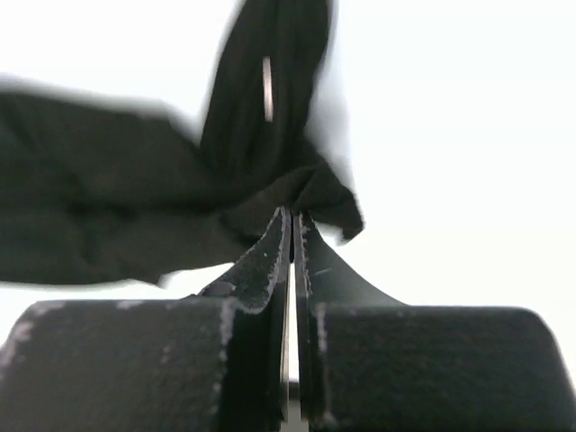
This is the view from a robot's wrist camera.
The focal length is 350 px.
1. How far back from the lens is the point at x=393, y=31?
About 230 mm from the camera.
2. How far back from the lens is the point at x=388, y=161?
About 250 mm from the camera.
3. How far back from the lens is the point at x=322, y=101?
About 253 mm from the camera.
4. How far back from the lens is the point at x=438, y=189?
About 248 mm from the camera.
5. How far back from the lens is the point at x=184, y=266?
About 300 mm from the camera.
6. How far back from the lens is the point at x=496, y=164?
About 233 mm from the camera.
